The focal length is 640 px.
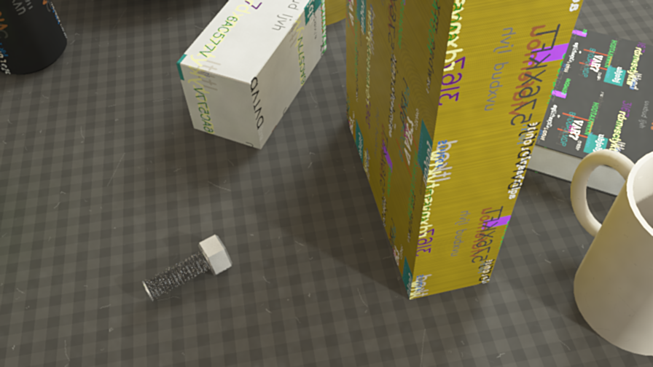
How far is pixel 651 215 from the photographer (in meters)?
0.432

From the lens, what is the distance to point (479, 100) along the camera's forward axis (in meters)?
0.304

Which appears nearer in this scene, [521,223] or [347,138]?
[521,223]

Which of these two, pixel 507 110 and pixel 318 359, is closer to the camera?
pixel 507 110

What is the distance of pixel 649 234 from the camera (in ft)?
1.136

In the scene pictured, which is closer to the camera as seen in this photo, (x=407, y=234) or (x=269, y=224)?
(x=407, y=234)

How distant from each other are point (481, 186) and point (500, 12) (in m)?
0.120

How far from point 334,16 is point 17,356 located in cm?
40.7

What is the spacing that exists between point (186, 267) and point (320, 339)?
0.106m

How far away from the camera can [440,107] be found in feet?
0.987

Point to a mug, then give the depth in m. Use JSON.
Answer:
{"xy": [618, 254], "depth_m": 0.378}

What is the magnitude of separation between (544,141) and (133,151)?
0.332 m

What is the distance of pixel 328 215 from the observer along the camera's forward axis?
49.5cm

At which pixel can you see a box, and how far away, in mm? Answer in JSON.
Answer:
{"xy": [251, 65], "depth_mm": 493}

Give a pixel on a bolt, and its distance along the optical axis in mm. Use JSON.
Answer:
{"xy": [192, 266], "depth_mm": 451}

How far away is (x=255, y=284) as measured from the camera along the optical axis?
460 millimetres

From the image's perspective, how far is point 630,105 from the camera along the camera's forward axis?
0.515 metres

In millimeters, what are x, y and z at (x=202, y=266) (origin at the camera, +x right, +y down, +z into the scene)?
(-87, 58, 453)

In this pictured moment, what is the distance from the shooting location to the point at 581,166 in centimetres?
42.6

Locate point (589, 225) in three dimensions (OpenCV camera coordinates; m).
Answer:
(0.183, 0.029, 0.448)
